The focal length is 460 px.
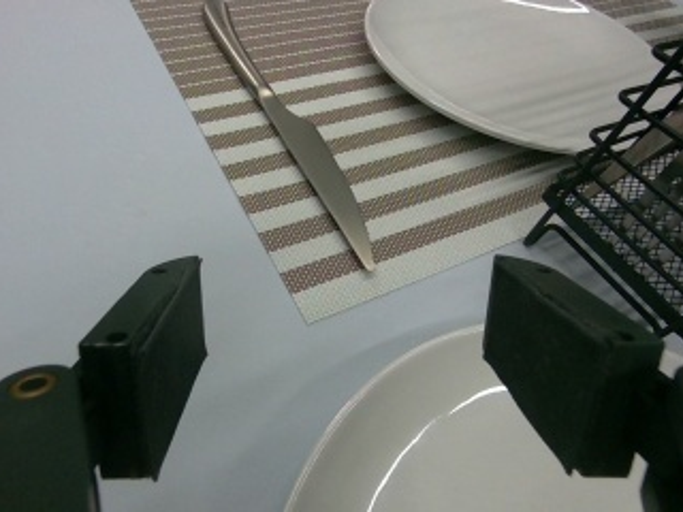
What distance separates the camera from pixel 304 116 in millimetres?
256

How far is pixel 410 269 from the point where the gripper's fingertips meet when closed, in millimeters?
96

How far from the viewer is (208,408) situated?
0.156 meters

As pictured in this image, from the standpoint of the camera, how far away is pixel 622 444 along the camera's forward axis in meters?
0.073

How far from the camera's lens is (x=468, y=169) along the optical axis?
252 mm

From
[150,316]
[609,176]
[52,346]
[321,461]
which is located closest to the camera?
[150,316]

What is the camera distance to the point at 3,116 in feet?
0.722

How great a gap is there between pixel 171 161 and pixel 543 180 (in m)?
0.194

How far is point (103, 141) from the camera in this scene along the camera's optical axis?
221 millimetres

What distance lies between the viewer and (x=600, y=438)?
7.3 cm

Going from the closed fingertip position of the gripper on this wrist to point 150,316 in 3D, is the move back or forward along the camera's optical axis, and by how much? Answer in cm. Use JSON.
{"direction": "back", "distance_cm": 4.2}

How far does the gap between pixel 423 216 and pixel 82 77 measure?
202 mm

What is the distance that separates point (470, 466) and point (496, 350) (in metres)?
0.075

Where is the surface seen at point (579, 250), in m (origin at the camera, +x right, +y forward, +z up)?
(0.106, 0.214, 0.002)

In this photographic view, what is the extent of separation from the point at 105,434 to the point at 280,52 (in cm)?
27.5

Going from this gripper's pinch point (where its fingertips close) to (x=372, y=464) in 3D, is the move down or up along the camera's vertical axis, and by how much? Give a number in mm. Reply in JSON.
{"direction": "down", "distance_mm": 57}

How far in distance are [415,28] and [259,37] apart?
10.6 cm

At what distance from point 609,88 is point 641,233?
177 millimetres

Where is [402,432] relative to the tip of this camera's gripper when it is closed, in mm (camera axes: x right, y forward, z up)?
(18, 39, -50)

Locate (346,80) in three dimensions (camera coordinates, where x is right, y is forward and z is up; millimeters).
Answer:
(3, 283, 107)

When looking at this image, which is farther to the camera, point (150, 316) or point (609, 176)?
point (609, 176)

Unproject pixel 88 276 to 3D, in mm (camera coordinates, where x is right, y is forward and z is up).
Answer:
(-101, 177, -8)

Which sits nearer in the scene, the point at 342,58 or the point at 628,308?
the point at 628,308

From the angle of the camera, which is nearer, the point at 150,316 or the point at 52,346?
the point at 150,316

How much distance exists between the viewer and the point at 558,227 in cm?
22.0

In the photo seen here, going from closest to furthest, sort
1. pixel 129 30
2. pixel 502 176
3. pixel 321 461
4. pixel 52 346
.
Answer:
pixel 321 461 → pixel 52 346 → pixel 502 176 → pixel 129 30

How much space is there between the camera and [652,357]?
2.72 inches
